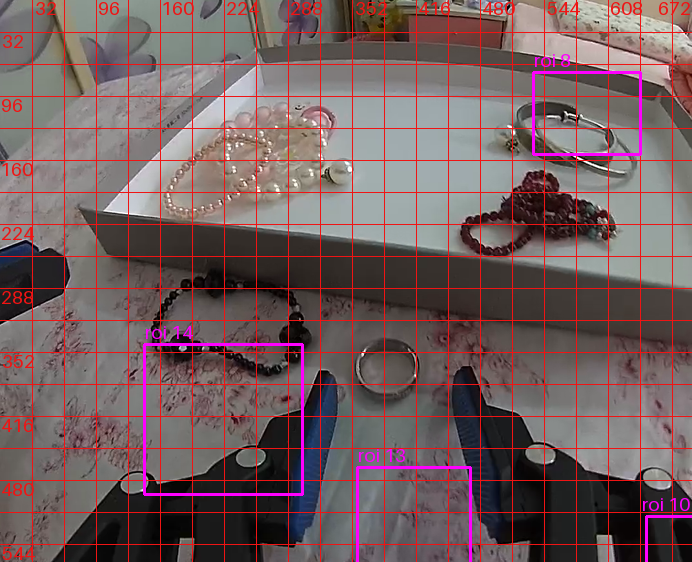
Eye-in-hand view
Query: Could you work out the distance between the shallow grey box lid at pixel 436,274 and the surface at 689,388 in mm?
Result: Approximately 109mm
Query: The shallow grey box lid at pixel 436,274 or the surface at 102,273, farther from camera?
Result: The surface at 102,273
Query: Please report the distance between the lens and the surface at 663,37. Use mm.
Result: Approximately 1001mm
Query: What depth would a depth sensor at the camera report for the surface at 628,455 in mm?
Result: Approximately 96mm
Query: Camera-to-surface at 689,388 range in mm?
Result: Approximately 103mm
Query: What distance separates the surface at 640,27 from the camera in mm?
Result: Approximately 1052mm
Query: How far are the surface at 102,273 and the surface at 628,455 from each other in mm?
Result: Approximately 247mm
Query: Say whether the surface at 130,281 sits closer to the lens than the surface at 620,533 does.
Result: Nope
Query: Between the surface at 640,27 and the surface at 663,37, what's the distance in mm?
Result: Approximately 110mm
